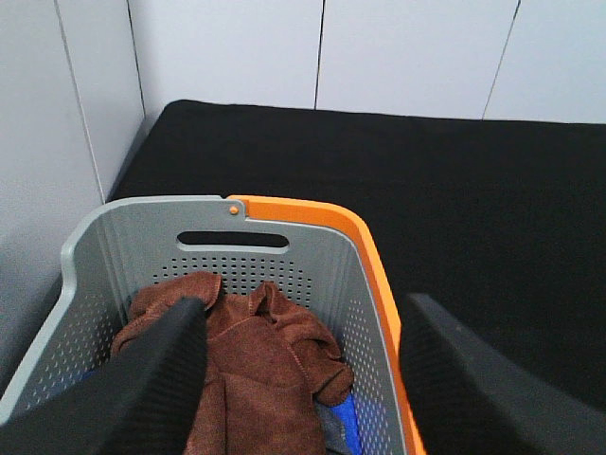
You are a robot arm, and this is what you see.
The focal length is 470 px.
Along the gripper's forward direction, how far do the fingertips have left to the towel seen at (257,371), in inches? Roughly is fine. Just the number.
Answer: 10
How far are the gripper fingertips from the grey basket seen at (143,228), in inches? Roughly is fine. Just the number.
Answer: 15
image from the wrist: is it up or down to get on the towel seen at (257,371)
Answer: down
